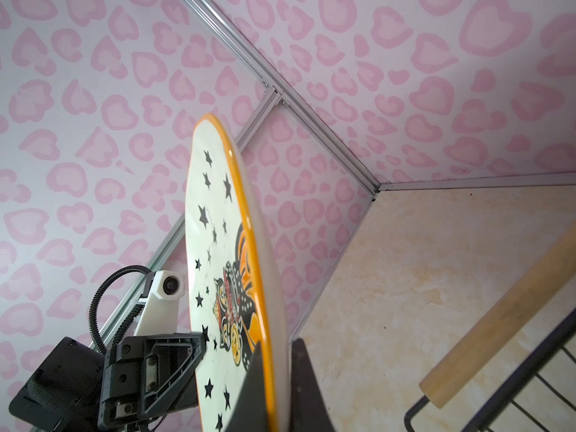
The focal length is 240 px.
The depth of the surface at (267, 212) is 26.2 inches.
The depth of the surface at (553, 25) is 11.2 inches.
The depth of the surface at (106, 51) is 19.7 inches.
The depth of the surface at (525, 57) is 12.6 inches.
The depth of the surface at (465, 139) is 18.2 inches.
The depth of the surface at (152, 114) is 21.3 inches.
